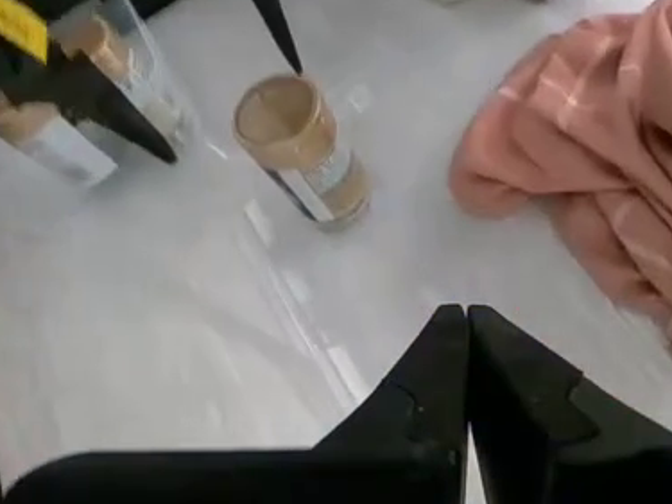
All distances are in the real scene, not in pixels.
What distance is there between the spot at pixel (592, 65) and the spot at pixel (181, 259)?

34.7 cm.

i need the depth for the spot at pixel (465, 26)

48.7 cm.

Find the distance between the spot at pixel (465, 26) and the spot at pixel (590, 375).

31.2 cm.

